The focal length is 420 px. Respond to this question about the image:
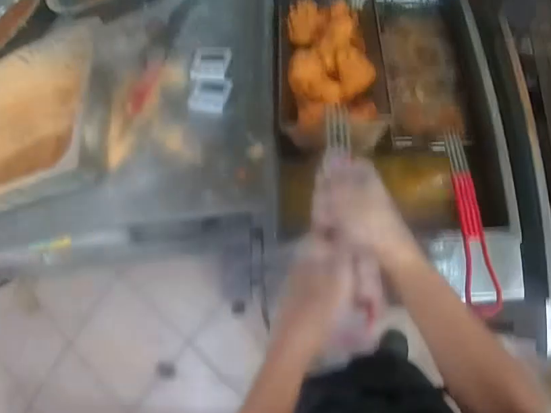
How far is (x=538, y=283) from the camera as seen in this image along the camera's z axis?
0.54 m

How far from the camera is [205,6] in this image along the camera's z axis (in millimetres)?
826

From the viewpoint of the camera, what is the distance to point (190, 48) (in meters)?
0.79

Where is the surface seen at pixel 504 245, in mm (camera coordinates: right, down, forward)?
(353, 50, 572)

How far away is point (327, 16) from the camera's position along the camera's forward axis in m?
0.68

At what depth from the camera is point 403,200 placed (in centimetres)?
65.6

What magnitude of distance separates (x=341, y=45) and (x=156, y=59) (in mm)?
384

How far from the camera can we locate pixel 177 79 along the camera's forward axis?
0.77 metres

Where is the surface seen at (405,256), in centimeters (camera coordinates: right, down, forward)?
(11.9, 4.5, 36.8)

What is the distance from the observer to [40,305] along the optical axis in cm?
159.2

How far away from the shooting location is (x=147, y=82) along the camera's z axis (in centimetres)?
78.7

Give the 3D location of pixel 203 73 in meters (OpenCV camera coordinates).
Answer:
(-0.140, -0.257, 0.762)

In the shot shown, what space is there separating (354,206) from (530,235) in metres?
0.36

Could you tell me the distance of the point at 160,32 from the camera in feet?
2.71
